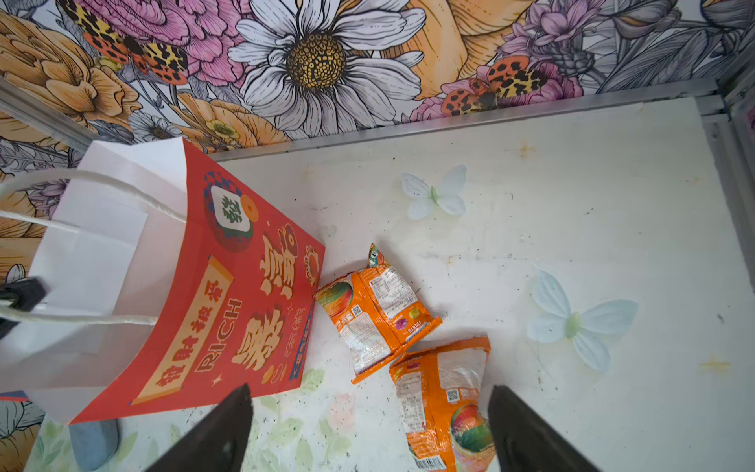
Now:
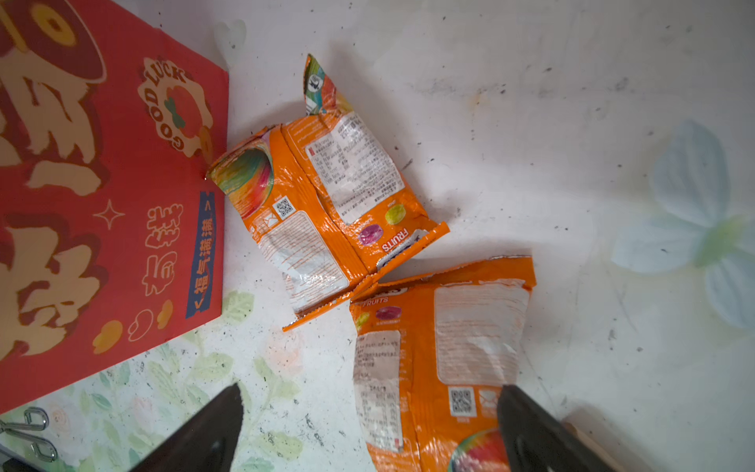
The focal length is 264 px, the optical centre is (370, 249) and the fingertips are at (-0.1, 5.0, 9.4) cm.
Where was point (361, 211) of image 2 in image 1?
[396, 312]
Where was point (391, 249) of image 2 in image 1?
[412, 331]
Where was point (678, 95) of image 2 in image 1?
[533, 260]
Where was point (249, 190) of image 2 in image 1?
[339, 301]
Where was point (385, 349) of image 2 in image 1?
[413, 380]
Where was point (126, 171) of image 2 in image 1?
[297, 290]
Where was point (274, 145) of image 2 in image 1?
[354, 280]
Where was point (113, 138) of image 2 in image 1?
[297, 277]
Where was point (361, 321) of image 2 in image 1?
[398, 372]
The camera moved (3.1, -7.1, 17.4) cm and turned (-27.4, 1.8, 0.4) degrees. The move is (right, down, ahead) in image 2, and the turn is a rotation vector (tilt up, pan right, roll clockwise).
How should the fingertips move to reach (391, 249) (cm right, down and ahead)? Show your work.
Match in image 1: (412, 331)
Lens distortion: small, but non-square pixels can throw off triangulation
Depth by eye ≈ 17.9 cm
Right of the camera = (x − centre x) × depth ÷ focal length = (391 − 370) × 17.9 ÷ 264 = 1.4 cm
Down from the camera = (y − centre y) × depth ÷ focal length = (249 − 249) × 17.9 ÷ 264 = 0.0 cm
From the fingertips = (right, down, depth) − fingertips = (1.4, 0.0, 17.9) − (-0.1, 5.0, 9.4) = (1.5, -5.0, 8.5) cm
If I closed now, would that point be between the fingertips? no
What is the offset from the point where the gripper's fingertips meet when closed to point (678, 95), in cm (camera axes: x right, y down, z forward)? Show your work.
Match in image 1: (533, 260)
Lens distortion: small
Without the rotation = (533, 260) rotated by (27.4, -1.8, -0.4) degrees = (537, 126)
Shift in x = 537 − 678 = -141 px
Pixels from centre = 537 − 370 = 167 px
Depth = (focal length × move right − pixels from centre × move ahead) ÷ shift = (264 × 3.1 − 167 × 17.4) ÷ (-141) = (818.4 − 2905.8) ÷ (-141) = -2087.4 ÷ (-141) = 14.8 cm
Right of the camera ≈ 17.3 cm
Down from the camera ≈ -8.1 cm
From the fingertips = (right, down, depth) − fingertips = (17.3, -8.1, 14.8) − (-0.1, 5.0, 9.4) = (17.4, -13.1, 5.4) cm
If I closed now, would that point be between the fingertips? no
